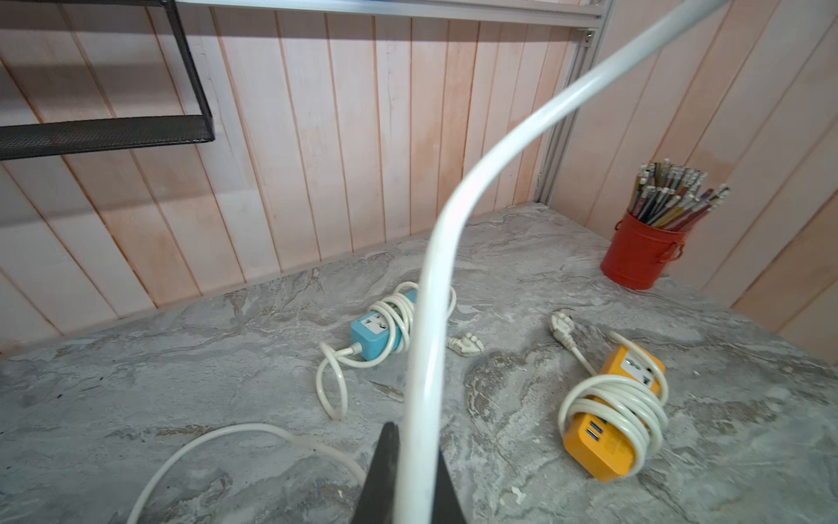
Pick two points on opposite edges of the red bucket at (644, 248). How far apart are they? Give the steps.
Actual size ≈ 11.0 cm
Edges: (632, 288), (651, 227)
Size in the image = √((651 − 632)² + (288 − 227)²) = 64 px
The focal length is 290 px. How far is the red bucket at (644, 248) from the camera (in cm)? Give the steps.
Depth = focal length × actual size ÷ size in the image = 290 × 11.0 ÷ 64 = 49.8 cm
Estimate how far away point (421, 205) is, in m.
0.65
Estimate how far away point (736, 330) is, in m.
0.47
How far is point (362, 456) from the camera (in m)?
0.31
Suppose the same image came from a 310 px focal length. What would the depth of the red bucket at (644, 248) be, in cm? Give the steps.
Depth = focal length × actual size ÷ size in the image = 310 × 11.0 ÷ 64 = 53.3 cm
